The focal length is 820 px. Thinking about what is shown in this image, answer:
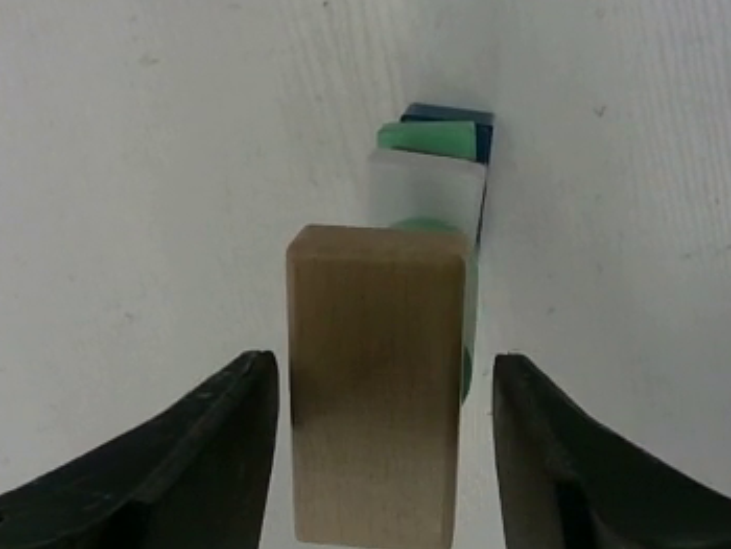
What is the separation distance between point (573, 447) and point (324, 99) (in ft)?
0.713

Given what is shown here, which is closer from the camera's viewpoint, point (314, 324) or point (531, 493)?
point (531, 493)

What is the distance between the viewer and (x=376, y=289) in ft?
0.427

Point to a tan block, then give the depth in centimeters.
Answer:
[376, 387], 13.7 centimeters

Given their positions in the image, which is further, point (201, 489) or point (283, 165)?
point (283, 165)

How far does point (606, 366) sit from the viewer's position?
308mm

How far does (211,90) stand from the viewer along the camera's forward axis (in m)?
0.299

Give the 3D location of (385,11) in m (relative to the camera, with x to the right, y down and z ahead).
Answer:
(0.007, -0.090, 0.280)

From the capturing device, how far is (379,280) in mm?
130

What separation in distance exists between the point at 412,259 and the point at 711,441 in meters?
0.232

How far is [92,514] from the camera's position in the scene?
0.256ft

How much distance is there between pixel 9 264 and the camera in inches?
13.16

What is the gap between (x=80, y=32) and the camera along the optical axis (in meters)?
0.300

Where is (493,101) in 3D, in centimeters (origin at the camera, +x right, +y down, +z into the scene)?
(4.5, -6.1, 28.3)

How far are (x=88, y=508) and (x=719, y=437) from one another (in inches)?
11.25

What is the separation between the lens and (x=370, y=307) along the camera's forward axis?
0.432 ft

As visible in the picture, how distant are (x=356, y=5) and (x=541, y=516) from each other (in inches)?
8.83

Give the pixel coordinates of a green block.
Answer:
(435, 138)

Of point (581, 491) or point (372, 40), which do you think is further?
point (372, 40)
